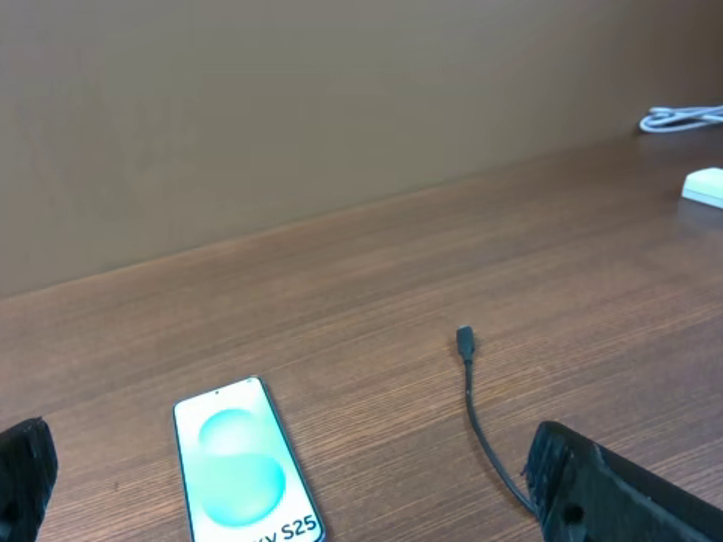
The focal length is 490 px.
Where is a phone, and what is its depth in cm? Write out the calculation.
Location: (249, 503)
Edge pixels: (186, 493), (293, 457)
Size in pixels = √((293 − 186)² + (493 − 457)²) = 113 px
Actual size ≈ 6.8 cm
Distance from the camera = focal length × actual size ÷ size in pixels = 490 × 6.8 ÷ 113 = 29.5 cm
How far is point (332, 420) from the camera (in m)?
0.34
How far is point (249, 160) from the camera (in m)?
0.60
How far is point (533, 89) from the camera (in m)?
0.69
